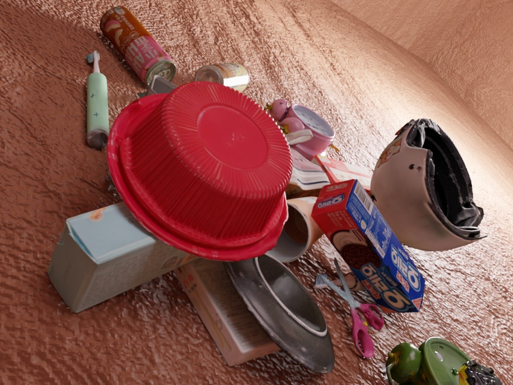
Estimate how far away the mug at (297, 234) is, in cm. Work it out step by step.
Edge pixels: (313, 196), (287, 263)
Physical size ≈ 9.5 cm
Size in pixels = √((313 - 287)² + (263 - 196)²) = 72 px
Focal length ≈ 560 px
Depth = focal length × physical size / size in pixels = 560 × 9.5 / 72 = 73.9 cm
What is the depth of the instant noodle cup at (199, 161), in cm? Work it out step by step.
Edge pixels: (108, 169), (291, 169)
Physical size ≈ 17.1 cm
Size in pixels = 291 - 108 = 183 px
Depth = focal length × physical size / size in pixels = 560 × 17.1 / 183 = 52.3 cm
